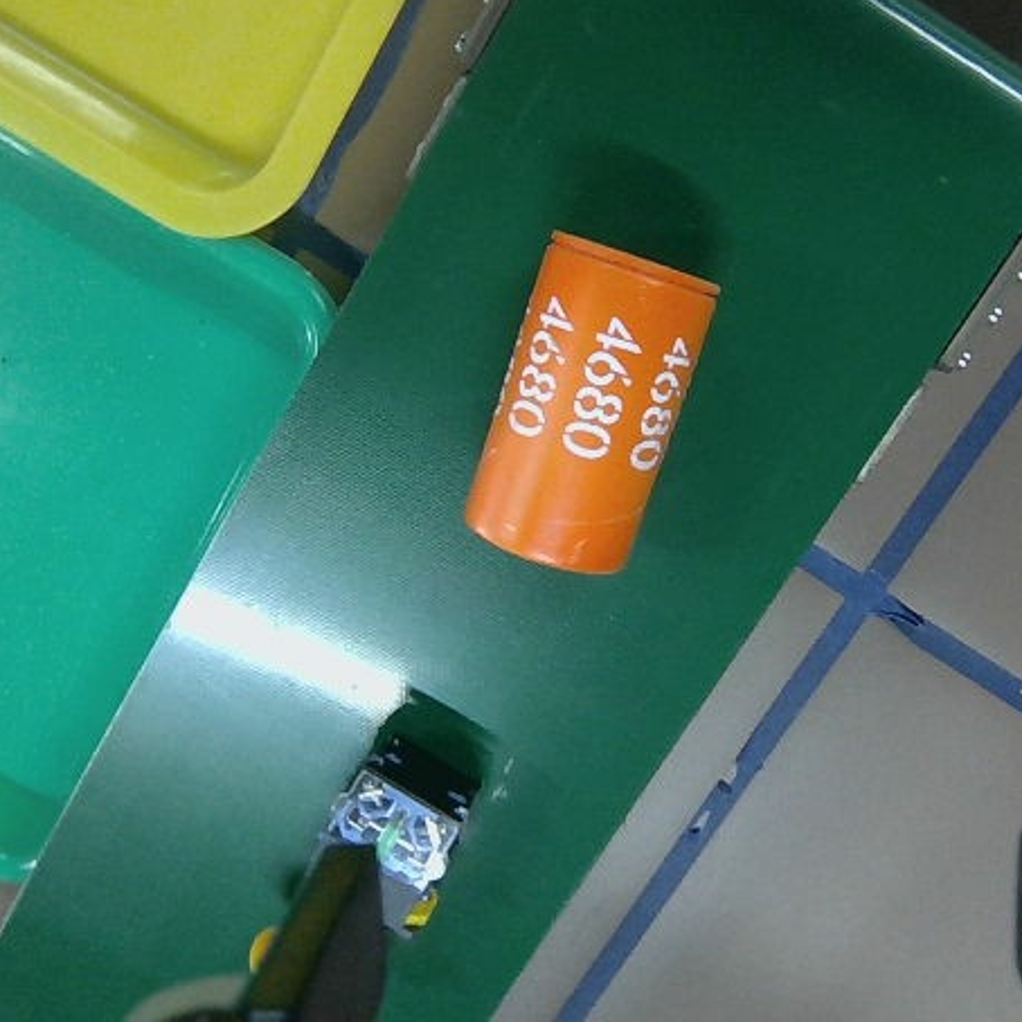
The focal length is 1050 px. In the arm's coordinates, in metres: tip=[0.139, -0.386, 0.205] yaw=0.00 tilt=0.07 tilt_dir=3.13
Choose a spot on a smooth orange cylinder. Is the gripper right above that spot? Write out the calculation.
Smooth orange cylinder: at (617, 323)
Going straight down, the gripper lands at: (691, 624)
Gap right in the picture ≈ -0.016 m
Gap up in the picture ≈ 0.085 m
Picture right, in the arm's axes = (cos(yaw), sin(yaw)) = (cos(0.00), sin(0.00)) = (1.000, 0.000)
Picture up, in the arm's axes = (-sin(yaw), cos(yaw)) = (0.000, 1.000)
Move = gap right × picture right + gap up × picture up = -0.016 × (1.000, 0.000) + 0.085 × (0.000, 1.000) = (-0.016, 0.085) m
Goal = tip + move = (0.139, -0.386) + (-0.016, 0.085) = (0.123, -0.301) m
Length of the move = √((-0.016)² + 0.085²) = 0.086 m
Lined up (within 0.02 m)? 0.086 ≥ 0.02, so no
